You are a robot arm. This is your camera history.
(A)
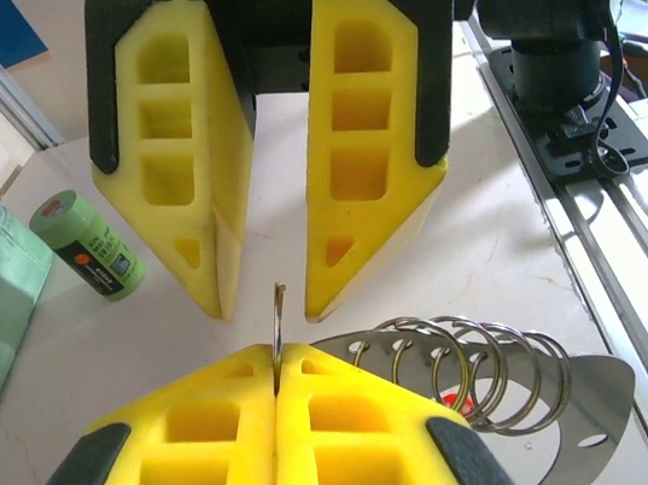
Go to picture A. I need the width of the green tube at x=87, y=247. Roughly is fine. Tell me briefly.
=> About 48 mm, judging by the image.
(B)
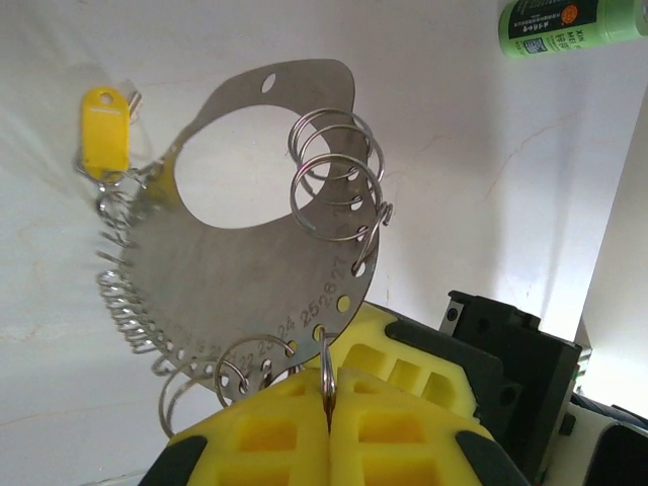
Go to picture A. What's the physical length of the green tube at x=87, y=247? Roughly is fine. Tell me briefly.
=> About 114 mm, I think.
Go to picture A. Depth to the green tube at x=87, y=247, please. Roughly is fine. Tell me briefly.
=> Approximately 417 mm.
